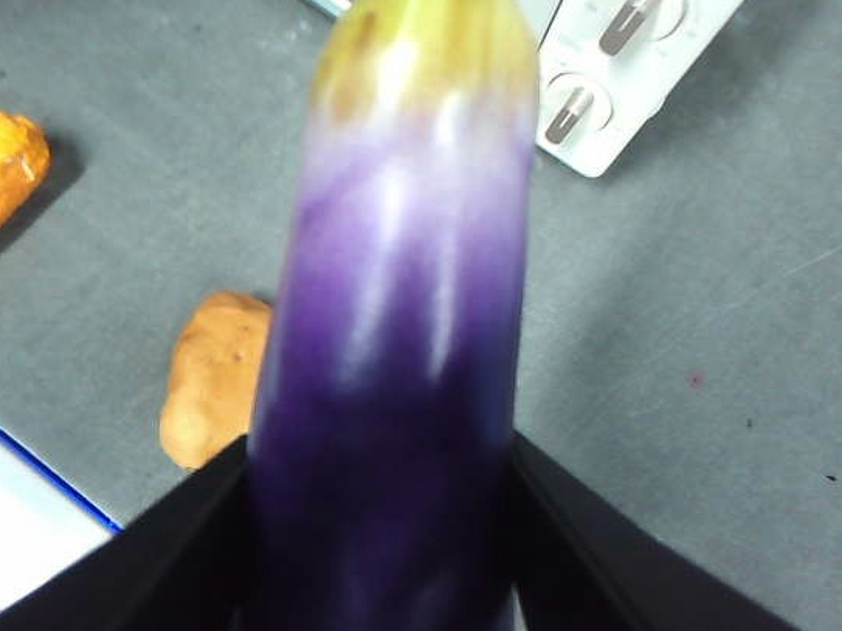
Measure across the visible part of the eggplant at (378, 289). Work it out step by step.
Actual span: about 3.8 cm
Edge pixels: (281, 285), (521, 296)
Span in the image = sqrt((521 - 281)^2 + (296 - 285)^2) = 240 px
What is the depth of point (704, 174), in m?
0.451
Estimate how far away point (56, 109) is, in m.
0.428
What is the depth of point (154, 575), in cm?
7.7
